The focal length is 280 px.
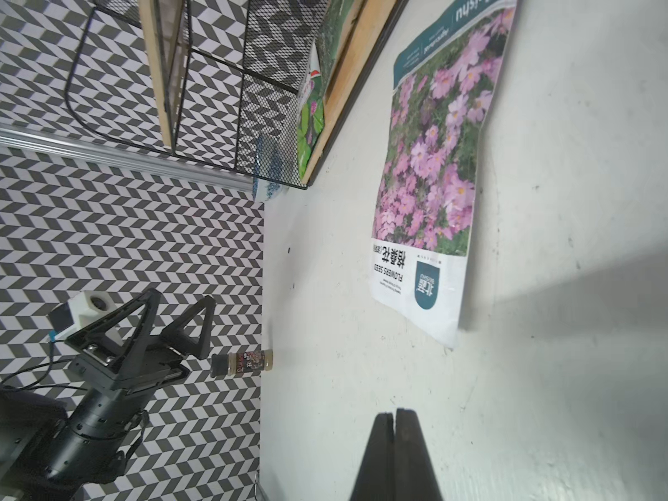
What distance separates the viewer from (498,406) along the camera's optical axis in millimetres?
109

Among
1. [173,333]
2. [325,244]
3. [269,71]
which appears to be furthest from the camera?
[269,71]

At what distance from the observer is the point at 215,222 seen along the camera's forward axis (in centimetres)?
85.7

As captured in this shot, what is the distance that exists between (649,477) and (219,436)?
83.5 centimetres

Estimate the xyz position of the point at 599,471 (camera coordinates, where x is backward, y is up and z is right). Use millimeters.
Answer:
(-77, -65, 84)

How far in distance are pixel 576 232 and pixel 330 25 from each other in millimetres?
320

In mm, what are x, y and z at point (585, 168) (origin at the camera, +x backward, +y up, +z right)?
(-88, 27, 88)

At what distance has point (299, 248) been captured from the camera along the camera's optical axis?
0.41 meters

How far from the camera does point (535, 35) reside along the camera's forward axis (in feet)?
0.36

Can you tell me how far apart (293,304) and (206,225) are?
54.7 centimetres

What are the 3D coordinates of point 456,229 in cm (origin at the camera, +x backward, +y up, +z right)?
(-13.1, 1.0, 6.0)

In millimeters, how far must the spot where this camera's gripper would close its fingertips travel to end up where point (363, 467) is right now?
29

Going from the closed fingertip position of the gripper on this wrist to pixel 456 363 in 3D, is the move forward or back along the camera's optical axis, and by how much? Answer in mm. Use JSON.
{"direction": "forward", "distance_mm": 40}

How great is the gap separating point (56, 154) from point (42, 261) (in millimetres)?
239

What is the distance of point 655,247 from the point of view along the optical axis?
0.07 m

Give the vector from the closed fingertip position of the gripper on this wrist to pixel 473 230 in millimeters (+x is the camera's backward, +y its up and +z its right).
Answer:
(-39, 62, 52)

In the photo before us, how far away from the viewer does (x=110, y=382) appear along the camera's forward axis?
12.91 inches

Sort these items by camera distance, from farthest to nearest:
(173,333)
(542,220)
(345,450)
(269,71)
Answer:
(269,71) > (173,333) > (345,450) > (542,220)

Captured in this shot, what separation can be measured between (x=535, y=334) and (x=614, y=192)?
5.3cm

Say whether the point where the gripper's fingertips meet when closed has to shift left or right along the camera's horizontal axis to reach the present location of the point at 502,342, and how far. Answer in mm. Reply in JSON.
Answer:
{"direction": "right", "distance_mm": 55}

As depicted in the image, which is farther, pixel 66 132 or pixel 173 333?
pixel 66 132

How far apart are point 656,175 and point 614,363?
0.05 meters

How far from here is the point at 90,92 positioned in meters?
0.67

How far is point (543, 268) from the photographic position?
0.10m

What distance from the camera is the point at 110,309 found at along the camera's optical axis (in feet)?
1.13

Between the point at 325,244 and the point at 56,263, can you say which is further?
the point at 56,263

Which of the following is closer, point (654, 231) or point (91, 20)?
point (654, 231)
